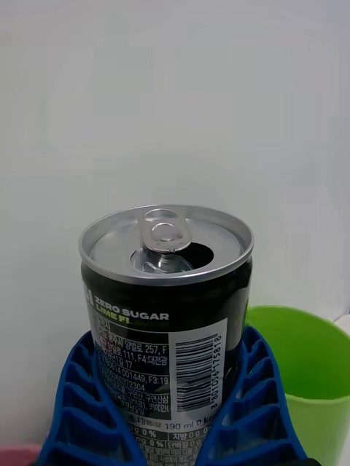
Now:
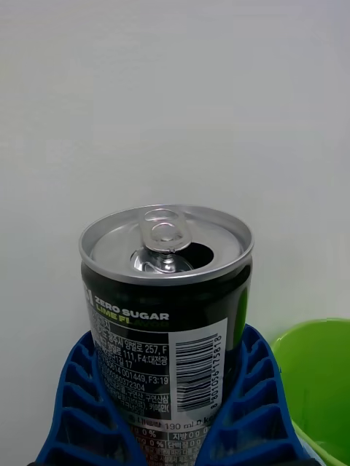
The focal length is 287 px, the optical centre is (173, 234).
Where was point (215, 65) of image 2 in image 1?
[208, 103]
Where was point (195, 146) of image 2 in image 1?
[188, 155]
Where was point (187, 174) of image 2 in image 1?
[181, 174]
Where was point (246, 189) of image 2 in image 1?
[220, 193]
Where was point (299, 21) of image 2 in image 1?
[265, 84]
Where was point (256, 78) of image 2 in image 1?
[234, 116]
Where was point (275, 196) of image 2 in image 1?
[240, 202]
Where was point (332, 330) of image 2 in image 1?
[275, 317]
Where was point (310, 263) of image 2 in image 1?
[262, 261]
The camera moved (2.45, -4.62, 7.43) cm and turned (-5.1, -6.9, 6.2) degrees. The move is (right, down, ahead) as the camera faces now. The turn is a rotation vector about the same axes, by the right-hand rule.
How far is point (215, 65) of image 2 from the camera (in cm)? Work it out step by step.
Same point in image 1: (208, 103)
Lens distortion: small
Corrected for the turn = (208, 103) rotated by (5.1, 6.9, -6.2) degrees = (229, 62)
Shift in x = 229 - 215 = 14 px
Pixels from centre = 229 - 173 = 56 px
Depth = (focal length * move right - pixels from centre * move ahead) / shift = (287 * 2.45 - 56 * 7.43) / 14 = (703.15 - 416.08) / 14 = 287.07 / 14 = 20.5 cm
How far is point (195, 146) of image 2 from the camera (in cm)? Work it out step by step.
Same point in image 1: (188, 155)
Lens distortion: small
Corrected for the turn = (188, 155) rotated by (5.1, 6.9, -6.2) degrees = (214, 122)
Shift in y = 122 - 146 = -24 px
Pixels from centre = 122 - 234 = -112 px
Depth = (focal length * move down - pixels from centre * move ahead) / shift = (287 * (-4.62) - (-112) * 7.43) / (-24) = (-1325.94 - (-832.16)) / (-24) = -493.78 / (-24) = 20.6 cm
